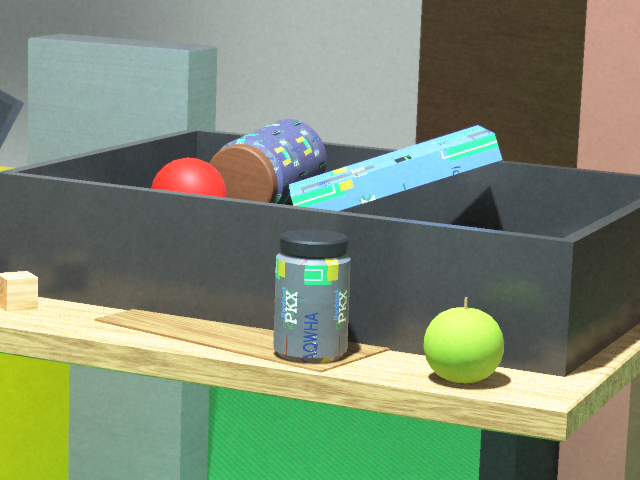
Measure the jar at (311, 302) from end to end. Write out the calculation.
Physical size ≈ 11.8 cm
Edges: (309, 362), (314, 229)
Size in the image = √((314 − 309)² + (362 − 229)²) = 133 px
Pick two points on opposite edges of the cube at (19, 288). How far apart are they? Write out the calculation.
Physical size ≈ 3.7 cm
Edges: (19, 272), (19, 310)
Size in the image = 310 − 272 = 38 px
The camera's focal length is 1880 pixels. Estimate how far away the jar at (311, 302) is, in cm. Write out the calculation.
Distance from the camera = focal length × physical size ÷ size in the image = 1880 × 11.8 ÷ 133 = 166.8 cm
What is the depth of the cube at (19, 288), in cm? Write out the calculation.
Distance from the camera = focal length × physical size ÷ size in the image = 1880 × 3.7 ÷ 38 = 183.1 cm
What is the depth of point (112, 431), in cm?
395.6
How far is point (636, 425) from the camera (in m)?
3.843
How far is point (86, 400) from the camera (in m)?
3.969
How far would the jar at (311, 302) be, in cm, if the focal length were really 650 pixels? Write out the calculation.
Distance from the camera = focal length × physical size ÷ size in the image = 650 × 11.8 ÷ 133 = 57.7 cm
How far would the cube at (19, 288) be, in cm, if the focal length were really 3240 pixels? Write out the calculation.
Distance from the camera = focal length × physical size ÷ size in the image = 3240 × 3.7 ÷ 38 = 315.5 cm
